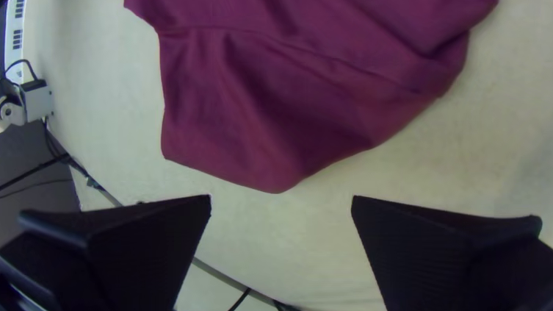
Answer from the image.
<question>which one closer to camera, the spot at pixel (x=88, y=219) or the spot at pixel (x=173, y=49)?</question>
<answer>spot at pixel (x=88, y=219)</answer>
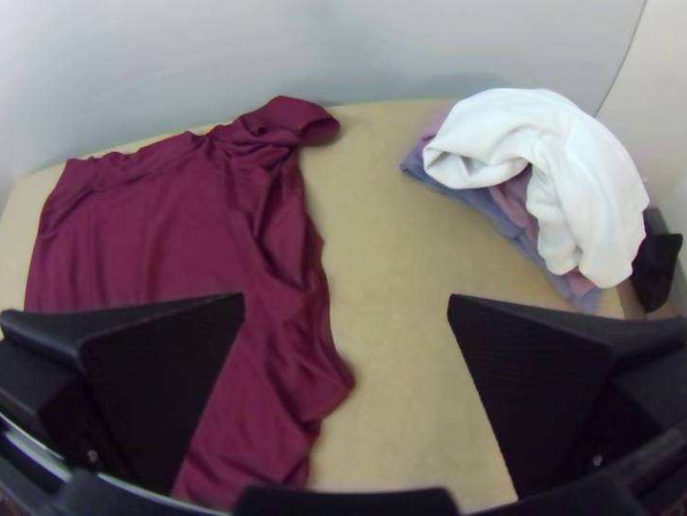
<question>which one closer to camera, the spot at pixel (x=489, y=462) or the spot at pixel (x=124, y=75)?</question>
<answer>spot at pixel (x=489, y=462)</answer>
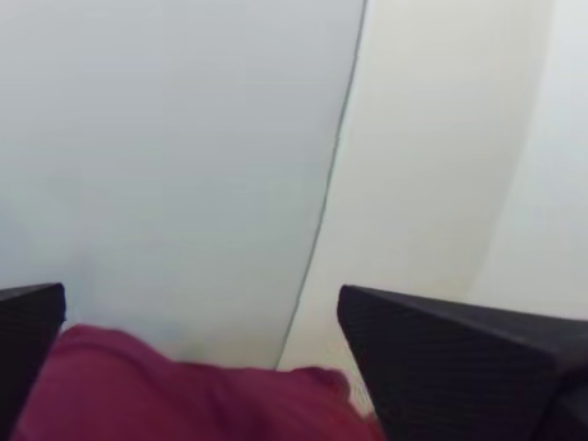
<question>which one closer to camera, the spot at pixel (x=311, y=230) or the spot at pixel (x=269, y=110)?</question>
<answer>spot at pixel (x=269, y=110)</answer>
